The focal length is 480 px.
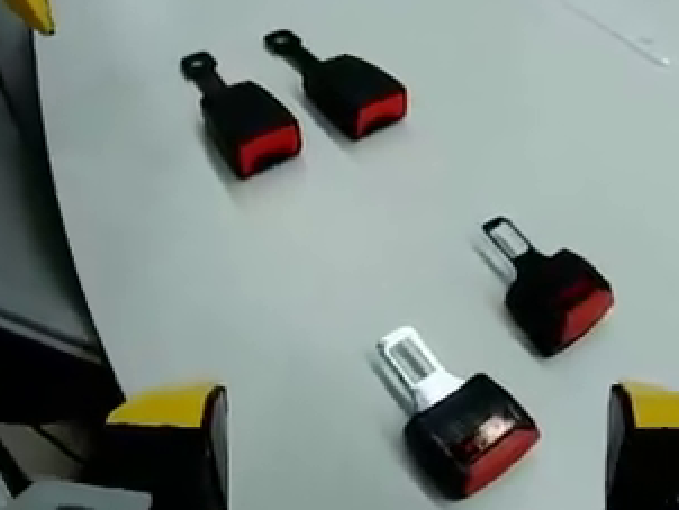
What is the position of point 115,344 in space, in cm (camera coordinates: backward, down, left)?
(-24.6, 5.3, 12.6)

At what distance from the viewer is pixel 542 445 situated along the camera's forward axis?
0.725ft

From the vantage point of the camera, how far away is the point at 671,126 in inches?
15.18

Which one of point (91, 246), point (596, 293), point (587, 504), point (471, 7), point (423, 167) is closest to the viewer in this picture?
point (587, 504)

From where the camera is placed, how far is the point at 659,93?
421mm

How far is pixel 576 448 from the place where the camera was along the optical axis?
0.22 m

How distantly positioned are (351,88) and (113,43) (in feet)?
0.90

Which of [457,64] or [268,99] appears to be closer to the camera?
[268,99]

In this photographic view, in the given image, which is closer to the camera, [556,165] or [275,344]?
[275,344]

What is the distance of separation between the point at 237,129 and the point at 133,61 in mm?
190

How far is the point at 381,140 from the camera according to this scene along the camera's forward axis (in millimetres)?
347

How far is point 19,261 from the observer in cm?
25.2

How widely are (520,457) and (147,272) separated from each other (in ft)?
0.75

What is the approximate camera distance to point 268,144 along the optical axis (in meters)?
0.30

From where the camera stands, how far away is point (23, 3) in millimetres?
226

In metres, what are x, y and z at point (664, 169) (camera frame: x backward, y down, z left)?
(-0.347, -0.069, -0.287)

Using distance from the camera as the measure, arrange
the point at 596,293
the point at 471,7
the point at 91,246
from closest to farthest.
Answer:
the point at 596,293 < the point at 91,246 < the point at 471,7

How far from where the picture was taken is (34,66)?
0.40 meters

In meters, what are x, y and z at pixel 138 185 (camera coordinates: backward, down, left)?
(-0.312, -0.045, 0.142)

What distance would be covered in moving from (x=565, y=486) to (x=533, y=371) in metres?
0.07

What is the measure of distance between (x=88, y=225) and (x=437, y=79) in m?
0.31

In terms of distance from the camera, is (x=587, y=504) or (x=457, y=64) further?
(x=457, y=64)

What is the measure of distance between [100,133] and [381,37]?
0.28m
